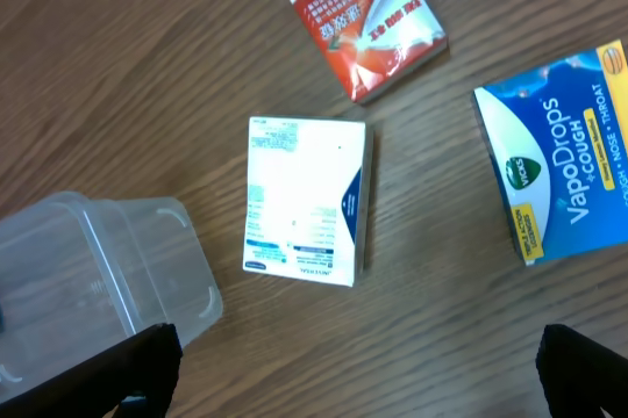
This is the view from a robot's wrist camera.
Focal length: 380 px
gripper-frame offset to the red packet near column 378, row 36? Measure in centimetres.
It's 1.4 cm right, 7.1 cm up and 18.5 cm forward.
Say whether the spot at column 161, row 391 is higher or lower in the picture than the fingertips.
In the picture, the spot at column 161, row 391 appears lower than the fingertips.
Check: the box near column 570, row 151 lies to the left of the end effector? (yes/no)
No.
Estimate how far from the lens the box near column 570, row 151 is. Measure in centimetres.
About 21.6 cm from the camera.
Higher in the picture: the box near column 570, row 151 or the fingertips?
The box near column 570, row 151 is higher in the picture.
